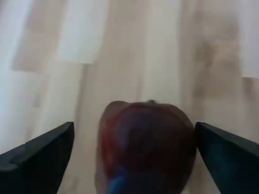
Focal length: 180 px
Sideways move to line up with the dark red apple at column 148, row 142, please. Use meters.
Right by 0.005 meters
